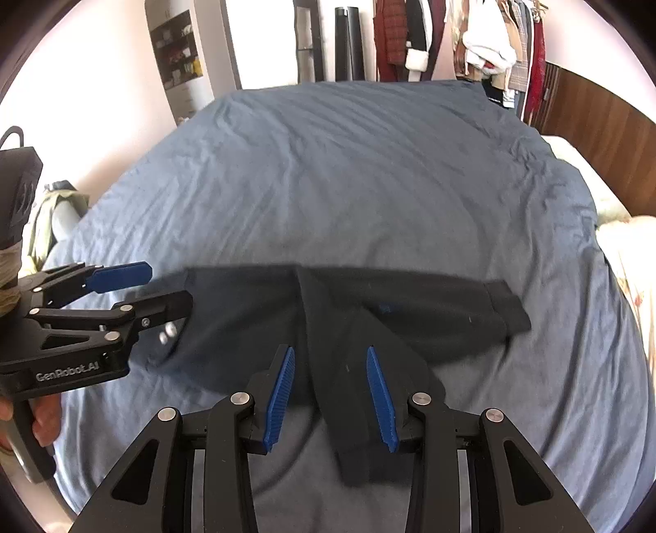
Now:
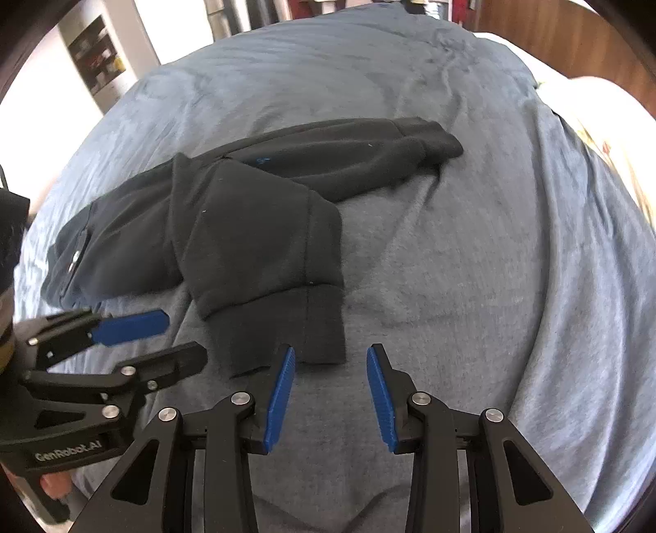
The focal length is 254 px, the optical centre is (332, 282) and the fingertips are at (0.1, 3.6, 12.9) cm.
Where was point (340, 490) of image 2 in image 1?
out of view
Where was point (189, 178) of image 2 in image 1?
[322, 313]
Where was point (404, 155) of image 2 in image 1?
[491, 334]
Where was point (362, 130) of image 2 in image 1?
[465, 298]
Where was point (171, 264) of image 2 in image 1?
[303, 388]
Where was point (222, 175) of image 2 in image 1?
[361, 332]
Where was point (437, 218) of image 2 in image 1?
[499, 389]
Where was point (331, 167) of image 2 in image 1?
[437, 332]
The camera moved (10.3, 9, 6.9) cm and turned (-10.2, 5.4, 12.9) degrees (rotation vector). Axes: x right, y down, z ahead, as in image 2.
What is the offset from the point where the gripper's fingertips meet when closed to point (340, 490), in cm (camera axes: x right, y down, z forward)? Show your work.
Same point in image 1: out of view, so can't triangulate
Depth ≈ 11.8 cm
Right of the camera ≈ 0.5 cm
Down from the camera ≈ 12.9 cm
Offset = (right, down, depth) − fingertips = (0.5, 12.9, 11.8) − (0.1, 3.6, 12.9) = (0.4, 9.3, -1.1) cm
If I closed now, would that point be between the fingertips? no
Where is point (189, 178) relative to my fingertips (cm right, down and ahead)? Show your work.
Same point in image 1: (322, 313)
Lens distortion: too large to triangulate
Depth ≈ 19.9 cm
Right of the camera ≈ -13.5 cm
Down from the camera ≈ -9.9 cm
Offset = (right, down, depth) − fingertips = (-13.5, -9.9, 19.9) − (0.1, 3.6, 12.9) = (-13.6, -13.5, 7.0) cm
If I closed now, would that point be between the fingertips? no
